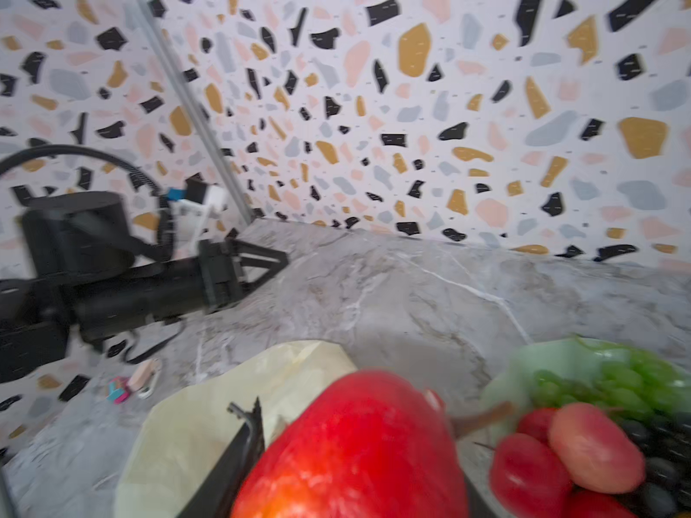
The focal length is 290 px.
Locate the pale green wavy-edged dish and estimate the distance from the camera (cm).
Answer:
(504,380), 33.8 cm

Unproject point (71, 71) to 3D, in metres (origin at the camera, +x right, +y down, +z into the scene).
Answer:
(-0.539, -0.343, 0.544)

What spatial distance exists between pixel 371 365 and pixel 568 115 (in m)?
0.43

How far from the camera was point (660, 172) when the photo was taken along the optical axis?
0.40 metres

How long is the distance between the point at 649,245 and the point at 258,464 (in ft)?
2.06

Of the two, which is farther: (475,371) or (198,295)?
(475,371)

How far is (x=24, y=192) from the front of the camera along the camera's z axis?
0.52m

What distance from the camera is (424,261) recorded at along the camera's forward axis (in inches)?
23.01

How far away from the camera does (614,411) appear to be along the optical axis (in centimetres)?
28.8

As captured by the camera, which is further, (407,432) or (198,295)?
(198,295)

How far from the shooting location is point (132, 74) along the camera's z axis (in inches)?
24.55

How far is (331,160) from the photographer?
0.65 meters

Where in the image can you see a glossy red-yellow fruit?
[355,458]

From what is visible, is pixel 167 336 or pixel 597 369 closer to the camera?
pixel 597 369

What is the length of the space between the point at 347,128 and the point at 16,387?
2.643ft

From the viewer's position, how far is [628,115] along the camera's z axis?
1.257 feet

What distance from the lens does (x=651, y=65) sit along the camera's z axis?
349 mm

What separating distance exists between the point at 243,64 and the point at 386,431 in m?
0.71

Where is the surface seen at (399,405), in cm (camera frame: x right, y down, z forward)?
(1.2, 3.1, 6.7)
